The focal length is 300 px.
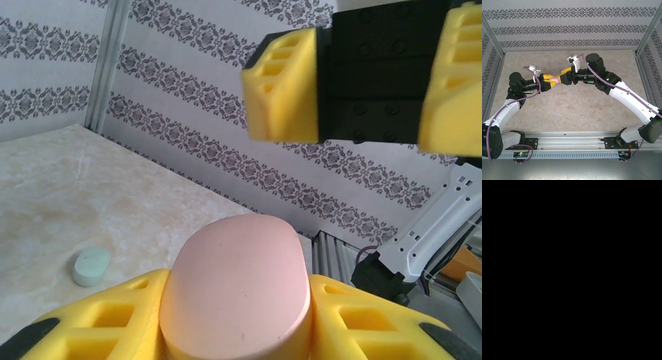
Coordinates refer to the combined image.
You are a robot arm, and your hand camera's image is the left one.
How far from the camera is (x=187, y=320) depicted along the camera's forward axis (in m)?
0.069

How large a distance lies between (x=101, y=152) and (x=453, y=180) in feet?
2.356

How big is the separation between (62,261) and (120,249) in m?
0.087

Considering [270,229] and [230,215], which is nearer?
[270,229]

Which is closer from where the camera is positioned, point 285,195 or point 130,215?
point 130,215

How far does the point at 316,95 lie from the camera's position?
0.504ft

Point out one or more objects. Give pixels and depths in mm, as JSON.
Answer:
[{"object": "pink charging case", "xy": [237, 279], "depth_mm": 76}]

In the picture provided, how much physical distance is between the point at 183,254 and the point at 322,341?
0.150 feet

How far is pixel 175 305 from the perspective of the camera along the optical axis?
2.87 inches

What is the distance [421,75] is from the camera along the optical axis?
142 millimetres

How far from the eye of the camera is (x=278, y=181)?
0.815m

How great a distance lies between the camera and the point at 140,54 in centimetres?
78.1

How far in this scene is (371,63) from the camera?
151mm

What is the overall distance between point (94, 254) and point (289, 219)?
1.812 ft

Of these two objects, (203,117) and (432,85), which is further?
(203,117)

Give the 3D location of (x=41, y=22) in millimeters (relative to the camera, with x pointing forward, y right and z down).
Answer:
(582, -386, -320)

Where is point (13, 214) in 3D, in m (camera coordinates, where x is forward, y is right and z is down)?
(0.457, -0.347, 0.050)

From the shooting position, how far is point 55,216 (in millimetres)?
487
